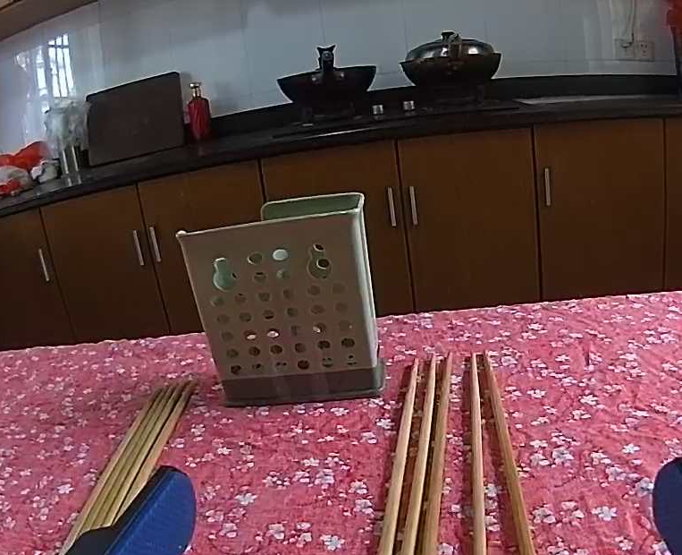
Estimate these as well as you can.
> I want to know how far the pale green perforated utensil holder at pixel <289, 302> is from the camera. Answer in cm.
39 cm
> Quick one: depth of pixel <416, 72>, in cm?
162 cm
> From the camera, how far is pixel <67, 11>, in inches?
75 in
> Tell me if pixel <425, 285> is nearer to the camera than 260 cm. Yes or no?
Yes
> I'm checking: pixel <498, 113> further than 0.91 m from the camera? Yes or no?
Yes
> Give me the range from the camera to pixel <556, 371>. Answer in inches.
16 in
